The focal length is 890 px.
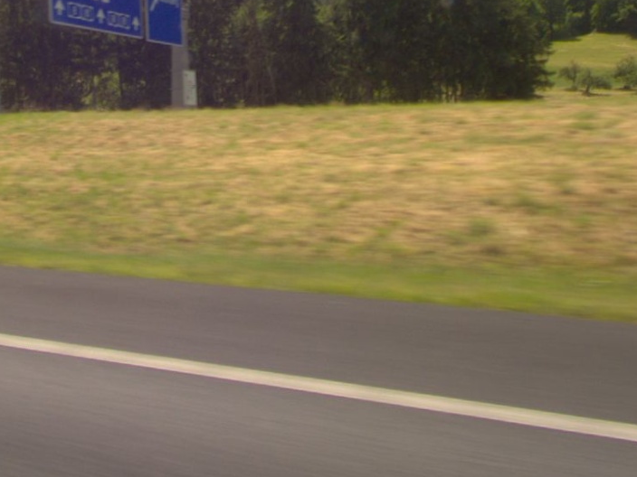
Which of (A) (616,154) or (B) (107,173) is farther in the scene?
(B) (107,173)

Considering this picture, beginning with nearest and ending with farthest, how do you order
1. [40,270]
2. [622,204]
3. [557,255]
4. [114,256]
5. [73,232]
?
[40,270] < [114,256] < [557,255] < [622,204] < [73,232]

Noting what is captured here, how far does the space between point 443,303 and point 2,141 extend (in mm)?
15144

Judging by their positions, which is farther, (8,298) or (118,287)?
(118,287)

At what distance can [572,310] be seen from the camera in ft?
28.5

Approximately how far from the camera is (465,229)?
41.5 feet

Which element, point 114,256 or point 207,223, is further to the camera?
point 207,223

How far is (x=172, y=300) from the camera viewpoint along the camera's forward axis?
836 centimetres

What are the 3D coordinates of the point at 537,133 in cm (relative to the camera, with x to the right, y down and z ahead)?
(386, -188, 1735)

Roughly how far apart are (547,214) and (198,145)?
8.40 metres

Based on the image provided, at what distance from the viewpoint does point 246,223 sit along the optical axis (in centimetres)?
1361

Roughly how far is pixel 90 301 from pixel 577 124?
12113 mm

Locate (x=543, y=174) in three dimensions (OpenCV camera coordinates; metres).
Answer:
(3.22, -0.95, 14.24)

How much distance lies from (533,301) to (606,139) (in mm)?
8645

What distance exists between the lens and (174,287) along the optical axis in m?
9.04

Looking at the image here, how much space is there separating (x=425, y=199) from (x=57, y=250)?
542cm

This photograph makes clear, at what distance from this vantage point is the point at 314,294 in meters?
9.00

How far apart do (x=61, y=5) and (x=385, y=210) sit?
26.7 m

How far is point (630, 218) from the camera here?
12670mm

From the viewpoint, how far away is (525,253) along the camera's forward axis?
11979mm

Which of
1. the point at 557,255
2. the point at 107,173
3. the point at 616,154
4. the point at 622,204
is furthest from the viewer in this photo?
the point at 107,173

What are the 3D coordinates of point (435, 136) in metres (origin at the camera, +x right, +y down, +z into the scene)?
(2.16, -1.89, 17.86)

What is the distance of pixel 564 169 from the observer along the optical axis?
14.3 metres
